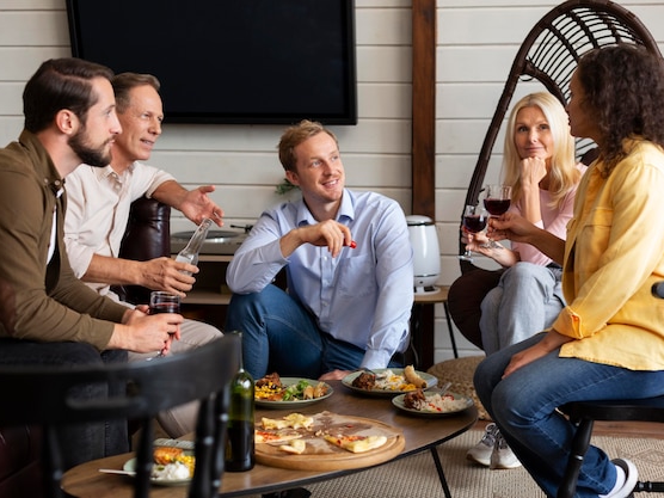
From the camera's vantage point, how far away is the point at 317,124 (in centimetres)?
320

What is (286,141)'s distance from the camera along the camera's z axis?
10.6 ft

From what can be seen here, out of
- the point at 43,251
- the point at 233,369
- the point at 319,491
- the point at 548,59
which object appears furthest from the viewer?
the point at 548,59

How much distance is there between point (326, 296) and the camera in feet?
10.5

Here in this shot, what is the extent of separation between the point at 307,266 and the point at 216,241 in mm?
1015

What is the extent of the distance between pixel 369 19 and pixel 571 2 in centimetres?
99

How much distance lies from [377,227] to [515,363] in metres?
0.98

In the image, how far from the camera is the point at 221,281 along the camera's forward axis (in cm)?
432

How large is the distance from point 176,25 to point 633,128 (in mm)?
2637

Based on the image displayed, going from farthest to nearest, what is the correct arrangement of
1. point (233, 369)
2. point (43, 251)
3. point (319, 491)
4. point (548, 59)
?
1. point (548, 59)
2. point (319, 491)
3. point (43, 251)
4. point (233, 369)

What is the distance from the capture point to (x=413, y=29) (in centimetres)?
417

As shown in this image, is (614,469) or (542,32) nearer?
(614,469)

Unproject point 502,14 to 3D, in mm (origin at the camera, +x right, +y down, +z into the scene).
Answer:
(717, -986, 4162)

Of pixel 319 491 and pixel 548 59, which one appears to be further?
pixel 548 59

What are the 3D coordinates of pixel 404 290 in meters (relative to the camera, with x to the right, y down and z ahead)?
(0.22, 0.13, 3.06)

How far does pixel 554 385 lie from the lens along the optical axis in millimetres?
2141

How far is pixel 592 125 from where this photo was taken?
2.29 m

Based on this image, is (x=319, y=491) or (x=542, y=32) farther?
(x=542, y=32)

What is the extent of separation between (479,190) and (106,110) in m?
1.73

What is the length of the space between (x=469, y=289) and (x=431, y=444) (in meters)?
1.30

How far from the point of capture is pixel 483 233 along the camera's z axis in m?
2.69

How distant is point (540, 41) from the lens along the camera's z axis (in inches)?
160

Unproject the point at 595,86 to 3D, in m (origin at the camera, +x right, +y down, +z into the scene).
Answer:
(0.60, -0.37, 2.25)
